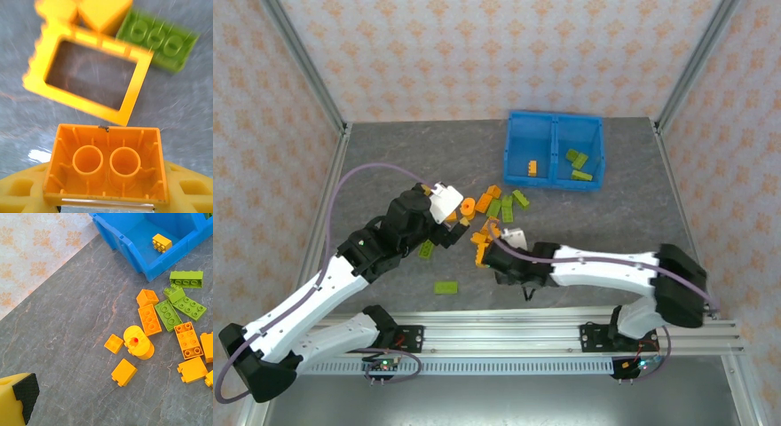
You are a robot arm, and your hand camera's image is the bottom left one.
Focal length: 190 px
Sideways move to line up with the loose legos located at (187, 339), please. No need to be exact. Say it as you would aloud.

right by eleven centimetres

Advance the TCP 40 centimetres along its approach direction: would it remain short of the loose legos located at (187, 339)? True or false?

false

